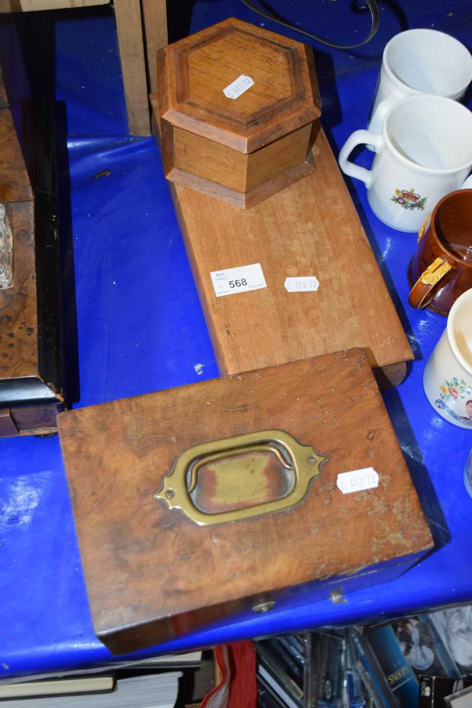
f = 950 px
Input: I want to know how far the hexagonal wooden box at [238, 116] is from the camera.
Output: About 31.2 in.
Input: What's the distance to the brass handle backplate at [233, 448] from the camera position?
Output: About 28.1 in from the camera.
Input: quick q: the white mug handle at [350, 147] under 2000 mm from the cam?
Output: Yes
